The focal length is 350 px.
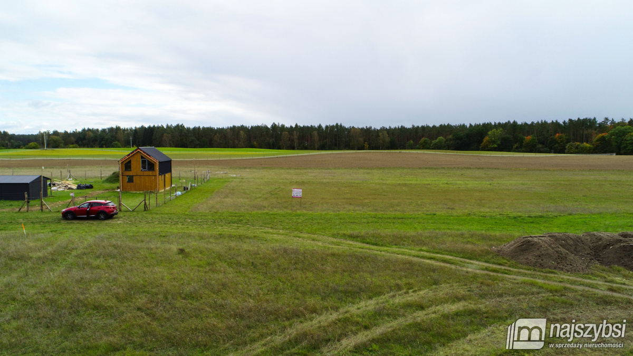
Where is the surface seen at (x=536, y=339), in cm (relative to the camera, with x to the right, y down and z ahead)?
(586, 432, 928)

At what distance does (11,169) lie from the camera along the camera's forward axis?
6812 centimetres

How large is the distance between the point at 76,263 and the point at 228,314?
870cm

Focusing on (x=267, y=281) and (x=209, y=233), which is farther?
(x=209, y=233)

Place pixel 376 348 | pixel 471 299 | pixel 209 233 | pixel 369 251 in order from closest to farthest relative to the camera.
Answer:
1. pixel 376 348
2. pixel 471 299
3. pixel 369 251
4. pixel 209 233

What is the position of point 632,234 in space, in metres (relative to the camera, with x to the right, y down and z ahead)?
(15.82, 2.85, 17.42)

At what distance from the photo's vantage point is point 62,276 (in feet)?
45.0

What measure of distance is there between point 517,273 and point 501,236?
587 cm

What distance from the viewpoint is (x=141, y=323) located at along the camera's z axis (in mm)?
10555

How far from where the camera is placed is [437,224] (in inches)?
933

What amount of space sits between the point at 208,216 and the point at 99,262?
11246 millimetres

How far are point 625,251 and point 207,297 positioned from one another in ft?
59.8

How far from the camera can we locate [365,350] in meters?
9.06

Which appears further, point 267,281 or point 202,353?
point 267,281

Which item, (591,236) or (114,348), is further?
(591,236)

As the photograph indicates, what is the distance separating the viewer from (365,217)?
1030 inches

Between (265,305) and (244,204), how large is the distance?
20.4 m

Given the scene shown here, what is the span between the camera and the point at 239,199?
112ft

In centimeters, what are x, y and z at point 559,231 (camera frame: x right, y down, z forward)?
(1501, 329, 2148)

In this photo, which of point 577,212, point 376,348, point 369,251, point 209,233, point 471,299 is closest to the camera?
point 376,348

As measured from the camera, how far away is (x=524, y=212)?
2794cm

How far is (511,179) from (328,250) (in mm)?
48062

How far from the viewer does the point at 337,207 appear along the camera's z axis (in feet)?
100
